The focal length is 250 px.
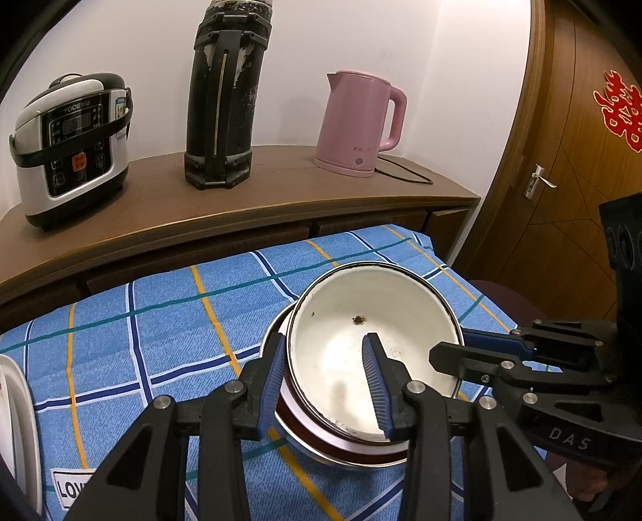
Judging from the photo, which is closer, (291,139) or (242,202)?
(242,202)

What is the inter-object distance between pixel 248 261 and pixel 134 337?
157 mm

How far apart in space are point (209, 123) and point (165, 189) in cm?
12.6

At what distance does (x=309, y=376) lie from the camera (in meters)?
0.146

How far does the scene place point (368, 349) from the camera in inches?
4.41

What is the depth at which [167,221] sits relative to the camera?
240 mm

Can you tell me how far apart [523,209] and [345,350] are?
1041 mm

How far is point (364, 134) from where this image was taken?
1.475 ft

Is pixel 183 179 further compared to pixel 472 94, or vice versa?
pixel 472 94

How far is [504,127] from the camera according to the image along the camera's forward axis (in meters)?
0.559

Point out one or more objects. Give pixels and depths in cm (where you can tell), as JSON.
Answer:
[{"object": "door", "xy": [570, 160]}, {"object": "rice cooker", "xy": [68, 140]}, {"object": "white enamel bowl", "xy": [361, 321], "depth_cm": 17.9}, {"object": "black thermos", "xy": [225, 96], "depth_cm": 23.3}, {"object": "wooden sideboard", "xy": [281, 188], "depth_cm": 36.2}, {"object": "pink kettle", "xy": [357, 124], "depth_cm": 43.4}]

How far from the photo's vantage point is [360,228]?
43.9 centimetres

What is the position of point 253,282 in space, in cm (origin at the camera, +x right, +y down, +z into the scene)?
(-7.5, 0.8, 25.7)

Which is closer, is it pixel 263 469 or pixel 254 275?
pixel 263 469

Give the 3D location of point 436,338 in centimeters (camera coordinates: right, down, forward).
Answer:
(7.6, 4.2, 14.9)

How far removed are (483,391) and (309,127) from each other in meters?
0.775

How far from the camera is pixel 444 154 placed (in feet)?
2.639

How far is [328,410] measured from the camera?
13.5cm
